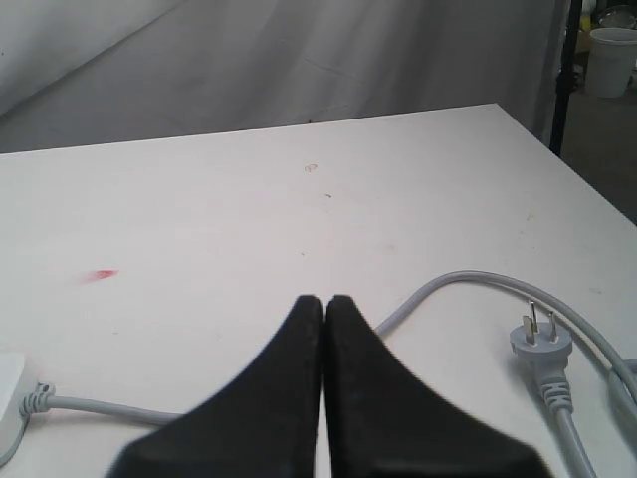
Input: How far into the scene is the white bucket at pixel (612,60), counting from the camera? Measure in inches.
Output: The white bucket at pixel (612,60) sits about 79.4 inches away.
Input: How far into the scene is the surface at (408,221), counting from the camera? Measure in inches.
Output: The surface at (408,221) sits about 18.3 inches away.
Input: How far into the scene is the surface at (392,412), counting from the camera? Measure in inches.
Output: The surface at (392,412) sits about 2.6 inches away.
